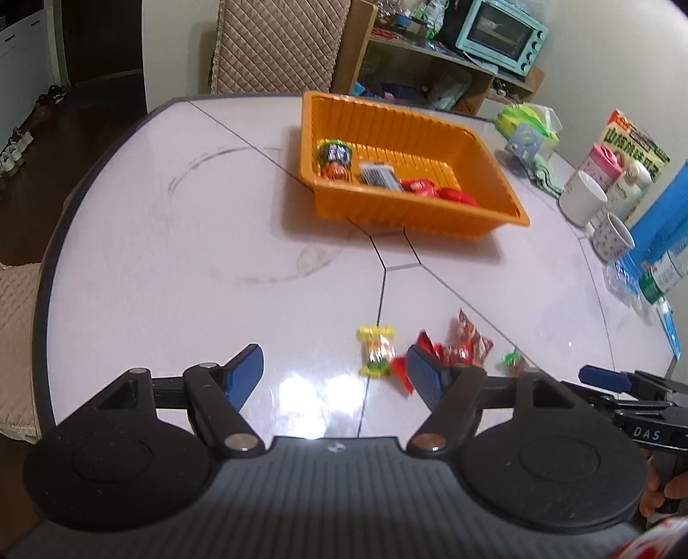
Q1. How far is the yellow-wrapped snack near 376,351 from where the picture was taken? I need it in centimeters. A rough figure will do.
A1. 26

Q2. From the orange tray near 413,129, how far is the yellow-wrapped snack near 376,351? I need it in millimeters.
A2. 341

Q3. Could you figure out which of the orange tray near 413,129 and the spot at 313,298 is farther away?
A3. orange tray near 413,129

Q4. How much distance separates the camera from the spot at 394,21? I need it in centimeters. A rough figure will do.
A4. 91

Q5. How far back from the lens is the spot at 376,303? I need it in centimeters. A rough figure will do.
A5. 30

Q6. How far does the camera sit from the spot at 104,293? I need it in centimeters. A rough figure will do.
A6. 24

